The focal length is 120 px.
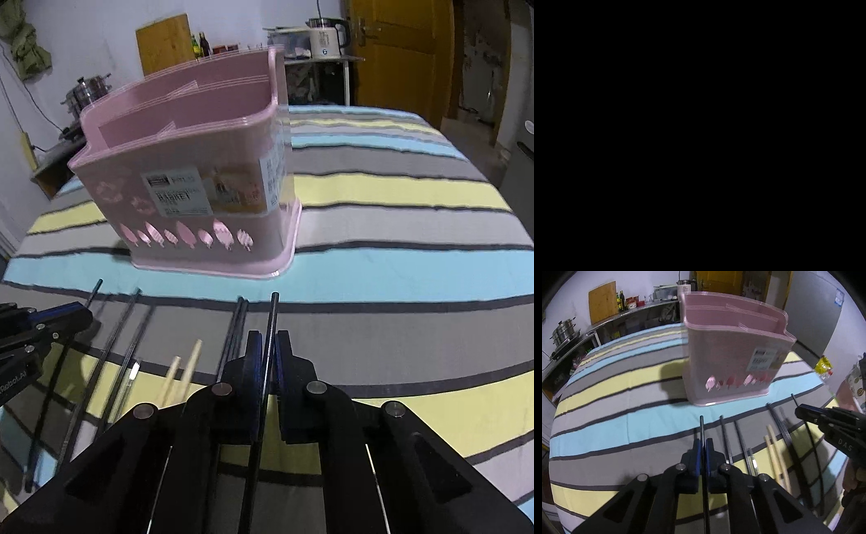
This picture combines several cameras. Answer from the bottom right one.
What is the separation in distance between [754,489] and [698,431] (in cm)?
10.2

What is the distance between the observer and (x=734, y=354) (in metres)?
0.119

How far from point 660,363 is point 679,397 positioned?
98 mm

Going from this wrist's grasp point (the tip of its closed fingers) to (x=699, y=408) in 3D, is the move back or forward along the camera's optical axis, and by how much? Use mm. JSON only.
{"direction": "forward", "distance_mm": 42}

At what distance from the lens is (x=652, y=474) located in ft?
0.397

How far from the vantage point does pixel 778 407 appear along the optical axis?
182 mm

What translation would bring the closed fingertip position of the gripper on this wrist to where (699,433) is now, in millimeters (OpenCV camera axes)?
(-3, -5, 23)

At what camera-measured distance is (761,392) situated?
7.53 inches

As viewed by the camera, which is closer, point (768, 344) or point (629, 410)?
point (768, 344)

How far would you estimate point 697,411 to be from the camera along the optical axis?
17.0 cm

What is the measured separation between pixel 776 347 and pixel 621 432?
229 millimetres

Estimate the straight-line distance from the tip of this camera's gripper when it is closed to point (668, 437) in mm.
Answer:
45

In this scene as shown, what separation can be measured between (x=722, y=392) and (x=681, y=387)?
0.224 feet

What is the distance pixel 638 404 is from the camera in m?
0.169

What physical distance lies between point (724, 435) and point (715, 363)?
0.088m

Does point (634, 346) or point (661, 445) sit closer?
point (661, 445)

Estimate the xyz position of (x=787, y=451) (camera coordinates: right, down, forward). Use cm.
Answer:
(12.3, 6.1, 14.2)

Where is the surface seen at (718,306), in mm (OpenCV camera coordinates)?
(23, -154, 135)

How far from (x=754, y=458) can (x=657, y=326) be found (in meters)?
1.542

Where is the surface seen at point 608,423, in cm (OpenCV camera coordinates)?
(-14.2, 2.0, 14.8)

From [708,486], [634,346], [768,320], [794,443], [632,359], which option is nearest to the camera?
[708,486]

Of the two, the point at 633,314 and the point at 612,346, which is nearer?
the point at 612,346

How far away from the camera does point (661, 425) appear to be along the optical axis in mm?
155

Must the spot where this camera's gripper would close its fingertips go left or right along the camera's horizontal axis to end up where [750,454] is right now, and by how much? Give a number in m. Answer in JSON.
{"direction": "right", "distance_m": 0.060}

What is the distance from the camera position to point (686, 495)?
0.366 ft

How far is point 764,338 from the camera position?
105mm

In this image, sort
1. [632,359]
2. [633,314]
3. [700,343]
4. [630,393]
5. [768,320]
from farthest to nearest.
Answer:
[633,314]
[632,359]
[630,393]
[768,320]
[700,343]
